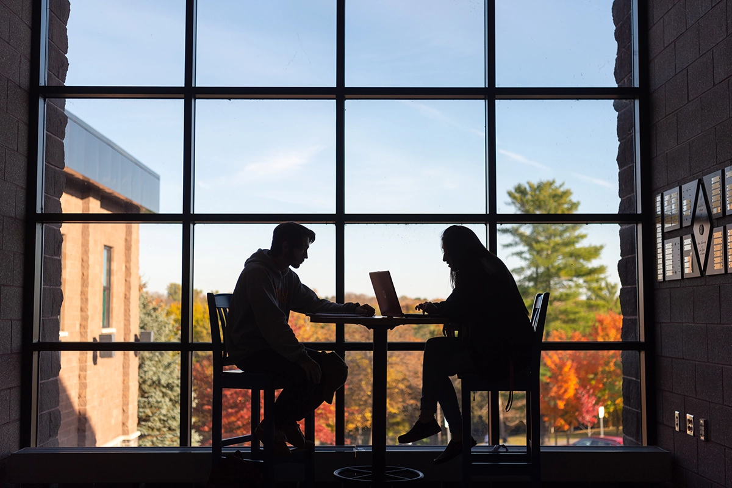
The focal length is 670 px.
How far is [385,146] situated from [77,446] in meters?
2.60

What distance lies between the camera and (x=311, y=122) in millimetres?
4203

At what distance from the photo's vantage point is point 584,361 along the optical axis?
409 cm

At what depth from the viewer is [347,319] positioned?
3010 mm

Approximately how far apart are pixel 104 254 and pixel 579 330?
2.97 m

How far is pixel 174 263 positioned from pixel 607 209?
2.70 metres

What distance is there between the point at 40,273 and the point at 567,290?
3220 millimetres

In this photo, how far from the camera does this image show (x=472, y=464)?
3.04 m

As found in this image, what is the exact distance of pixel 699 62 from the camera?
3504mm

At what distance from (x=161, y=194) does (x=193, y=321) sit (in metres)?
0.81

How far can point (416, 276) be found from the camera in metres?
4.09

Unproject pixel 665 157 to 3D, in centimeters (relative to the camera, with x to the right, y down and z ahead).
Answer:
(176, -51, 391)

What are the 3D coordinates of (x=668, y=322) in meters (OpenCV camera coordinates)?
(1.75, 0.46, 3.87)

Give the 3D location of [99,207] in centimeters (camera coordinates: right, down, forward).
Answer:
(-165, -22, 413)

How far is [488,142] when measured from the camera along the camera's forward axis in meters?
4.15

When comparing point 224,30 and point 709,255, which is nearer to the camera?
point 709,255

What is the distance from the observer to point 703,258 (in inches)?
134

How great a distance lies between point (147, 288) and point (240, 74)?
4.76ft

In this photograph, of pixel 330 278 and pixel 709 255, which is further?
pixel 330 278

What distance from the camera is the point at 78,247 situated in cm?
415
